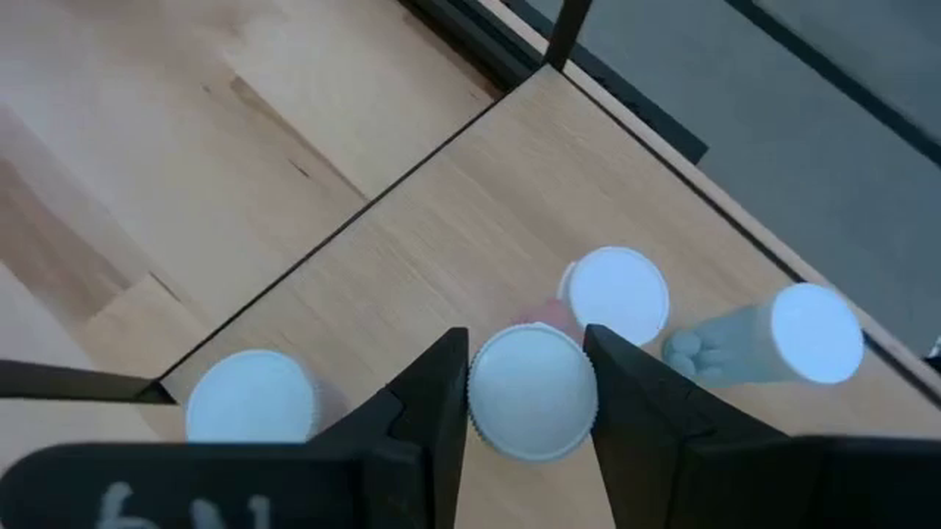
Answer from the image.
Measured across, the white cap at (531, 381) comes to 0.024 m.
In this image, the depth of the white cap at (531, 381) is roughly 0.093 m.
